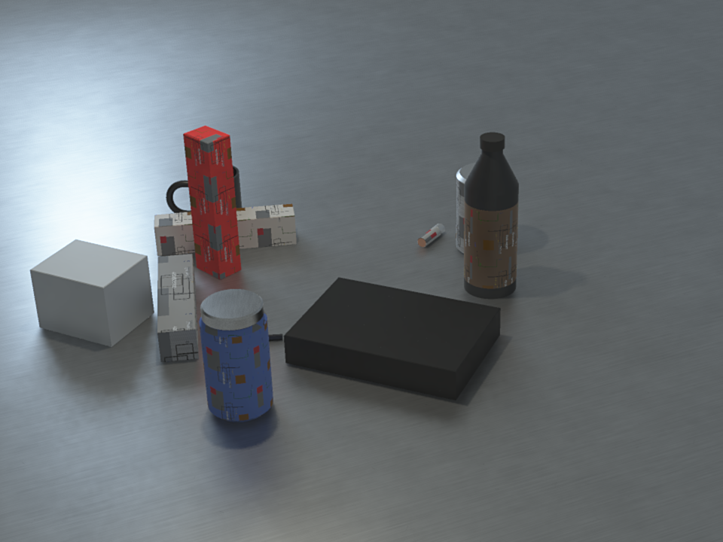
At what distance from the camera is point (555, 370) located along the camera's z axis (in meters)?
1.513

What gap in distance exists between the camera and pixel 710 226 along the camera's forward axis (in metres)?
1.815

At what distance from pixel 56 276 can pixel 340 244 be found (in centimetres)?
40.5

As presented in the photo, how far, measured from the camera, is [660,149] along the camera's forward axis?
6.722ft

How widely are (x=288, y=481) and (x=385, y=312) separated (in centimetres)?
29.0

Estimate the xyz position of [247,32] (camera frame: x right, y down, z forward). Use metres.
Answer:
(-0.223, -0.466, 2.607)

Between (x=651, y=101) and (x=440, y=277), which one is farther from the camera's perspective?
(x=651, y=101)

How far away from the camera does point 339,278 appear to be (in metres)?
1.639

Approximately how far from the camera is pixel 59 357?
1.570m

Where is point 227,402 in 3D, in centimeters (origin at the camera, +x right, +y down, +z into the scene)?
(-14.4, 14.0, 142.6)

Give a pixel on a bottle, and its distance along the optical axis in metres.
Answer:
[491, 223], 1.610 metres

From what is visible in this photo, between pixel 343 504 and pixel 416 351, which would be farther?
pixel 416 351

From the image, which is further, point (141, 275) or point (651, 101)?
point (651, 101)

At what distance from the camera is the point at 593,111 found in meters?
2.192

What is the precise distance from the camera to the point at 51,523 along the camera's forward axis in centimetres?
130.2

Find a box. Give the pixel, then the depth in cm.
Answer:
[177, 309], 158.0 cm

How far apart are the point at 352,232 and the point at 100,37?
100.9 centimetres

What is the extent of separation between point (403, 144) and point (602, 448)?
83.4cm

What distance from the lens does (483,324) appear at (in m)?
1.534
